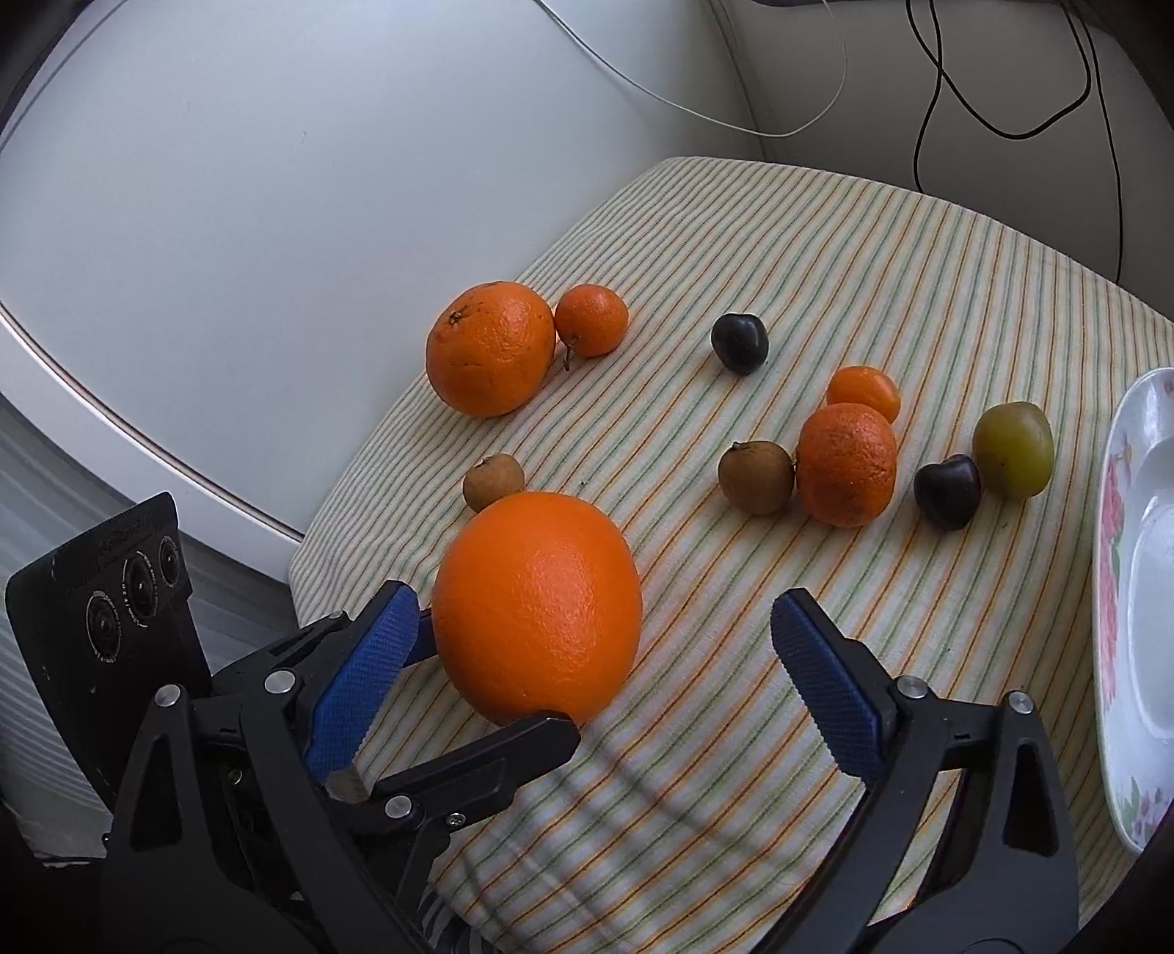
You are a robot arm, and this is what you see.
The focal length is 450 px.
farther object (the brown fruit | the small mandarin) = the small mandarin
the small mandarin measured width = 3.7 centimeters
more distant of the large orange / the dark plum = the dark plum
